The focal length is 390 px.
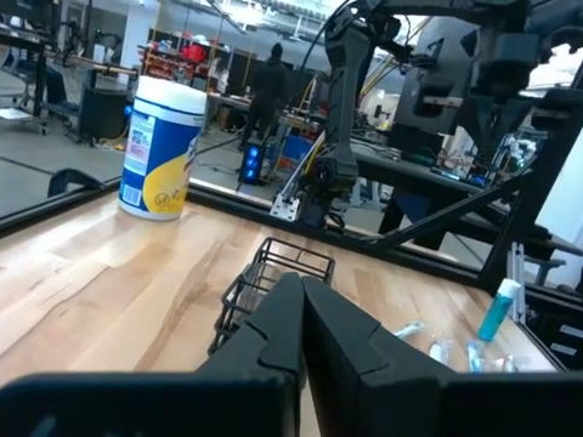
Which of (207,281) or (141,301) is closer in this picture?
(141,301)

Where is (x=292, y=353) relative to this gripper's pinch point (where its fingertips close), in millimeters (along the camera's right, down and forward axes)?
(-2, 2, -45)

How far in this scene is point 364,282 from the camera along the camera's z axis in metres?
0.70

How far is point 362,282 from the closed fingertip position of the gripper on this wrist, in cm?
60.4

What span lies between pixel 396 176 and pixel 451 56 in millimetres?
426

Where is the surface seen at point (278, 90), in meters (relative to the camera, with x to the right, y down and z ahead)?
(-0.147, -1.401, 4.317)

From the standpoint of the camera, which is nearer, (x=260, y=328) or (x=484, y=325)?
(x=260, y=328)

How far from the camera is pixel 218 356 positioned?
6.2 cm

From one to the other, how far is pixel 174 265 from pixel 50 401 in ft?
1.74

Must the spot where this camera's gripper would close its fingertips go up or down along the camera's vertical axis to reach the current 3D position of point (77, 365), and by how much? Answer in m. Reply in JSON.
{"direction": "down", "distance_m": 0.109}

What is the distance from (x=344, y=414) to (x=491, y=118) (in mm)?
512

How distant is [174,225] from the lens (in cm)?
67.8

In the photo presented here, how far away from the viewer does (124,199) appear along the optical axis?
661mm

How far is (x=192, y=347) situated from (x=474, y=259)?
0.75 meters

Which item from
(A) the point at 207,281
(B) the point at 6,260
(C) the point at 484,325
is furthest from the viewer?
(C) the point at 484,325

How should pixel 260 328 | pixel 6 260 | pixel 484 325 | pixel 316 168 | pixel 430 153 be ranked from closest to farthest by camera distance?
pixel 260 328
pixel 6 260
pixel 484 325
pixel 316 168
pixel 430 153

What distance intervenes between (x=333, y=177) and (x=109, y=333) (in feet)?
1.56

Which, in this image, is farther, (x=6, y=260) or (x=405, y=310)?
(x=405, y=310)

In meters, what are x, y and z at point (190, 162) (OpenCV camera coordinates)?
(-0.177, -0.098, 0.673)

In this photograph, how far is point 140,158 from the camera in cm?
63.0

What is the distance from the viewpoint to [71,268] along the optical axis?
1.487 ft

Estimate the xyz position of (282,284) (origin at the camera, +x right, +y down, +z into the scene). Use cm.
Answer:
(-0.3, 1.7, 10.1)

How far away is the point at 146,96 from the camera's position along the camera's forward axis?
0.60 meters

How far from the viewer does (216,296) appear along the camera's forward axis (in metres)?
0.50

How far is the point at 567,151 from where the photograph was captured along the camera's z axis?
754 mm

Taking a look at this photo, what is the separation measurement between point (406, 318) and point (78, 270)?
18.42 inches

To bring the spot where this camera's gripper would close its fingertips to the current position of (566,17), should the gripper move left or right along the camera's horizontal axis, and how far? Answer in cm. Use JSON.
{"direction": "right", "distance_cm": 31.8}
